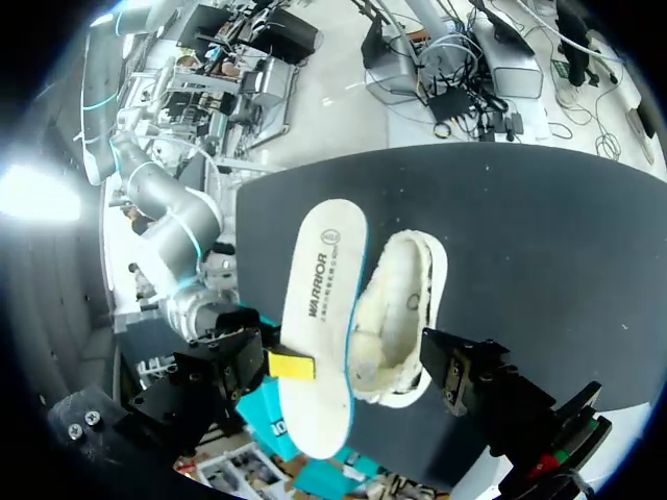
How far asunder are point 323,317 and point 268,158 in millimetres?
1974

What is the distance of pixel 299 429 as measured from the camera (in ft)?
0.545

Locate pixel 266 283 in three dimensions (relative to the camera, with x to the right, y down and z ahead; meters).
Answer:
(-0.192, 0.071, 0.549)

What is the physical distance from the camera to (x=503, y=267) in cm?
21.1

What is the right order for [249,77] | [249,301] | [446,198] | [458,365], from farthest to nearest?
[249,77], [249,301], [446,198], [458,365]

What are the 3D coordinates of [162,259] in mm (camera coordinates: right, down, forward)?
(-259, 5, 243)

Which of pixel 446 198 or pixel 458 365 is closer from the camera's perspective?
pixel 458 365

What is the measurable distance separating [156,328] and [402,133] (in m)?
1.995

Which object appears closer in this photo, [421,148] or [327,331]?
[327,331]

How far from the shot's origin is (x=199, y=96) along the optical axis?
7.386ft

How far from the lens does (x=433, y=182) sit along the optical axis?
26.2 centimetres

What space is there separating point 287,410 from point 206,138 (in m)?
3.285

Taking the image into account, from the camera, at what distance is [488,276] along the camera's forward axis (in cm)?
22.5

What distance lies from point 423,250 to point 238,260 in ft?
1.966

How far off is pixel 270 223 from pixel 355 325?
358 millimetres

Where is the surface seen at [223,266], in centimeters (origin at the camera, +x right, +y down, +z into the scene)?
(-74.1, 6.0, 126.2)

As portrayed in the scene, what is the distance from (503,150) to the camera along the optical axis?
0.192m

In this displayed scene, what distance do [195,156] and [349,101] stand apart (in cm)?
109.1

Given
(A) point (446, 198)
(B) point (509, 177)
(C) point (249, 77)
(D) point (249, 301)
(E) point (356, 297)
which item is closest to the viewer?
(E) point (356, 297)

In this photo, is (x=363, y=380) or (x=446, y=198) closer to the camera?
(x=363, y=380)

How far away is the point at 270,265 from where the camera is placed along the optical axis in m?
0.525

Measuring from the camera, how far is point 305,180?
1.376 feet

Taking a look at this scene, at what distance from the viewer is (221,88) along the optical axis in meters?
1.336
